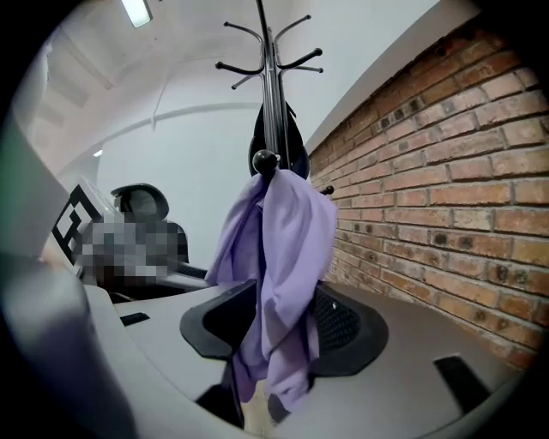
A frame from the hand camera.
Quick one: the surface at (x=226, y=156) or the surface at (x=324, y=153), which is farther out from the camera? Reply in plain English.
The surface at (x=226, y=156) lies farther out.
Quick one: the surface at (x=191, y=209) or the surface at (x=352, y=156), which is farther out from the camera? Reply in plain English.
The surface at (x=191, y=209) lies farther out.
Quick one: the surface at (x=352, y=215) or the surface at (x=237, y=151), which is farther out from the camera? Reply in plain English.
The surface at (x=237, y=151) lies farther out.
